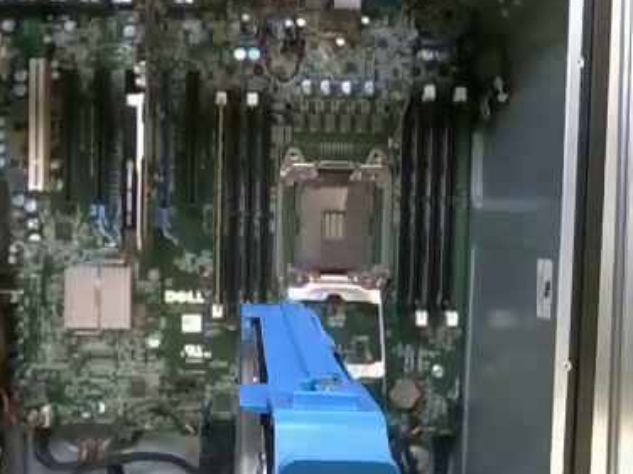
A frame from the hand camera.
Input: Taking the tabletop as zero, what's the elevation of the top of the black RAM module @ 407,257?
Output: 0.018 metres
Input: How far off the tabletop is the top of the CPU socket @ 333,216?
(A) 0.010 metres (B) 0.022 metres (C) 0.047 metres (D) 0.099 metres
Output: (B) 0.022 metres
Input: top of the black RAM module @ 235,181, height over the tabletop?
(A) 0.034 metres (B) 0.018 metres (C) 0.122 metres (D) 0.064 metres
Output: (B) 0.018 metres
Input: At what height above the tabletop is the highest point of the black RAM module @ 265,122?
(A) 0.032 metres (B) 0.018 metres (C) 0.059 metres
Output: (B) 0.018 metres
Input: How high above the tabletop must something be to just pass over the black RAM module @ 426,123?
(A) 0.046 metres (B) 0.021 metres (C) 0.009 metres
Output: (B) 0.021 metres
